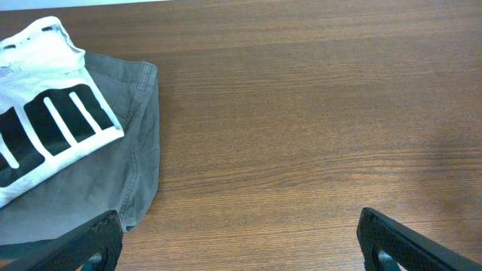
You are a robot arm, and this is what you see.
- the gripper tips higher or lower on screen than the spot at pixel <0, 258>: higher
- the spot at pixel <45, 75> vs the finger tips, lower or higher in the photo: higher
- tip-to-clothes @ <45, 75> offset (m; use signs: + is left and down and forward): [0.249, -0.006, 0.238]
